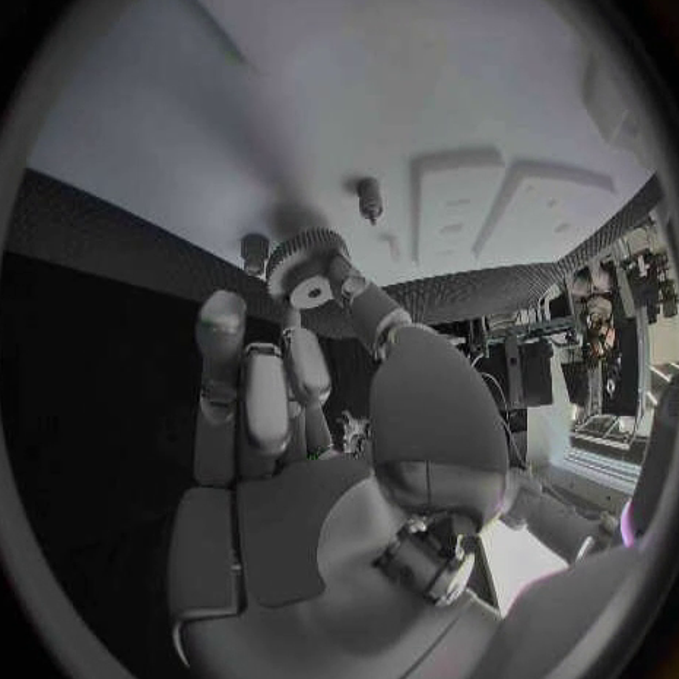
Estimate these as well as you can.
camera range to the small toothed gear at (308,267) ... 4.7 in
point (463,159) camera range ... 3.0 in
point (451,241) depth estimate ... 5.8 in
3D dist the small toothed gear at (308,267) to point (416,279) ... 7.3 in
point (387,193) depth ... 4.2 in
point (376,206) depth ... 3.8 in
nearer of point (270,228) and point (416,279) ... point (270,228)
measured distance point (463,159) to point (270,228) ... 5.0 in
